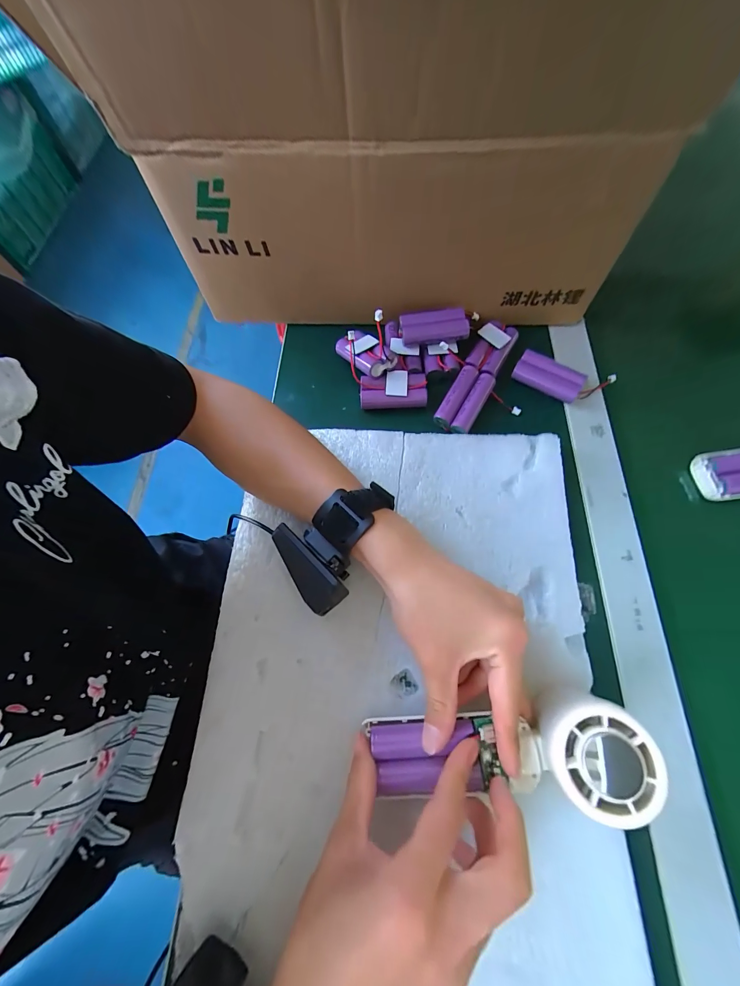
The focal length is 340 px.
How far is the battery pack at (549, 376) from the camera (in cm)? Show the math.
Edges: (517, 362), (582, 393)
True span: about 7.4 cm
Apparent span = sqrt((582 - 517)^2 + (393 - 362)^2) = 72 px
Depth = focal length * true span / apparent span = 340 * 7.4 / 72 = 34.9 cm
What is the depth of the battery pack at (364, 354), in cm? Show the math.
Edges: (348, 332), (390, 370)
True span: about 5.8 cm
Apparent span = sqrt((390 - 348)^2 + (370 - 332)^2) = 57 px
Depth = focal length * true span / apparent span = 340 * 5.8 / 57 = 34.6 cm
